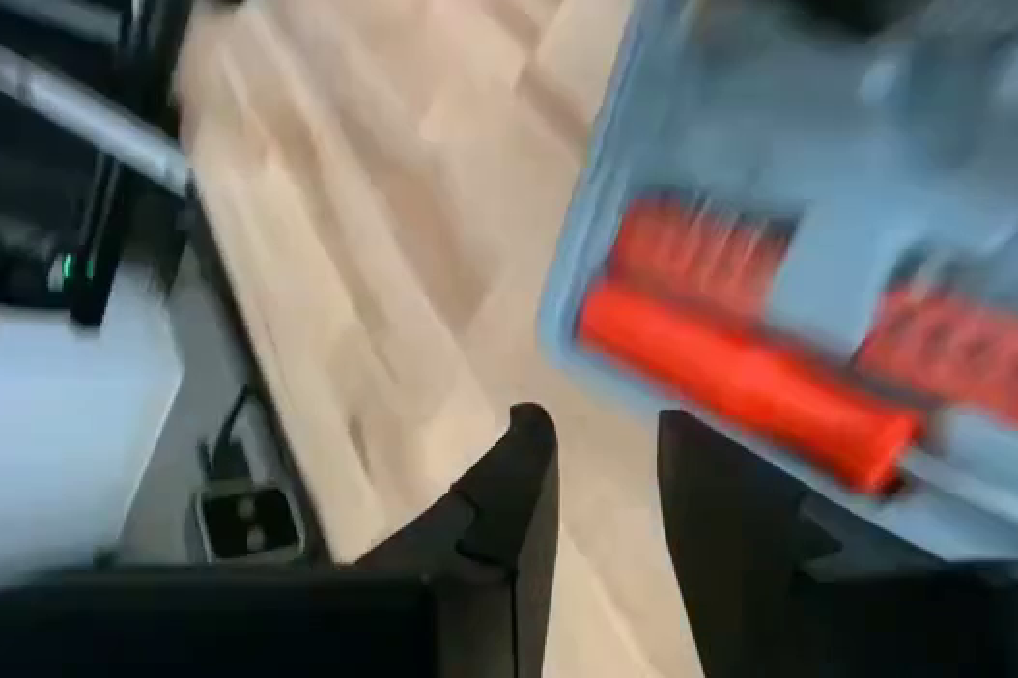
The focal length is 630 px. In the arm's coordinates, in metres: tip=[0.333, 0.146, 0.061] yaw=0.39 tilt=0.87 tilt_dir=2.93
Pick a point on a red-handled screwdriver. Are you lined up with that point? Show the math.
Red-handled screwdriver: at (750, 377)
Spot straight below the gripper: (792, 423)
Error right in the picture ≈ 0.005 m, ignoring height (the point only appears left of the landing spot because of the viewpoint)
Error up in the picture ≈ 0.011 m
Picture right, in the arm's axes = (cos(yaw), sin(yaw)) = (cos(0.39), sin(0.39)) = (0.925, 0.380)
Picture up, in the arm's axes = (-sin(yaw), cos(yaw)) = (-0.380, 0.925)
Move = error right · picture right + error up · picture up = 0.005 · (0.925, 0.380) + 0.011 · (-0.380, 0.925) = (0.000, 0.012) m
Goal = tip + move = (0.333, 0.146) + (0.000, 0.012) = (0.333, 0.158) m
Length of the move = √(0.000² + 0.012²) = 0.012 m
Lined up (within 0.02 m)? 0.012 < 0.02, so yes
